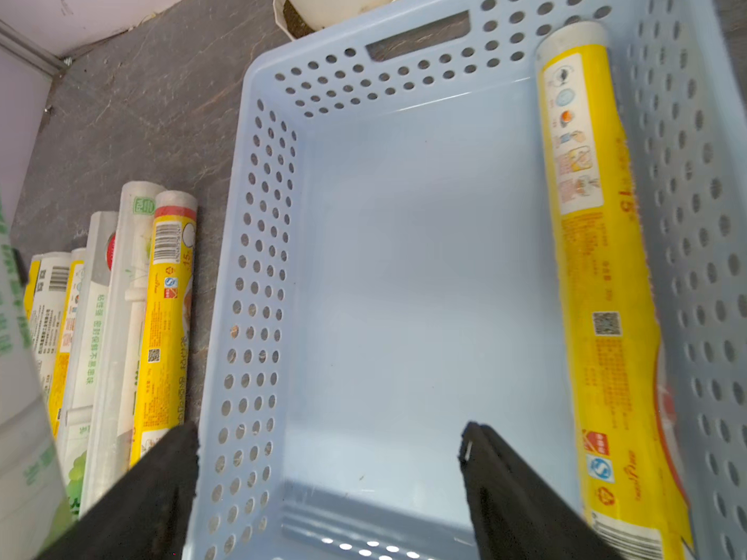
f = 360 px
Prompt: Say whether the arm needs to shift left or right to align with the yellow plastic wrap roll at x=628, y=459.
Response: Right.

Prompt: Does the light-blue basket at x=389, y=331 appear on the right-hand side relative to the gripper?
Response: Yes.

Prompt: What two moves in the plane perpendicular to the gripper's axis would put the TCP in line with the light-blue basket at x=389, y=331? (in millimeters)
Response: 45 mm right and 75 mm down.

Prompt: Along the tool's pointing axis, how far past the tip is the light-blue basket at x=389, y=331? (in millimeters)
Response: 141 mm.

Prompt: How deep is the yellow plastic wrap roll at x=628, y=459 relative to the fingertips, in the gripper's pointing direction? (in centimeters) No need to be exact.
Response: 4 cm.

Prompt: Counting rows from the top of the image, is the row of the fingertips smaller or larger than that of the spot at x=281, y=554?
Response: Smaller.

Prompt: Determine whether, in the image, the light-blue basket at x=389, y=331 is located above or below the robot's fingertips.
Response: Above.

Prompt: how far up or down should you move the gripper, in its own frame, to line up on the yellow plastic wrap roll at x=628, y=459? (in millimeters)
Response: 59 mm down.

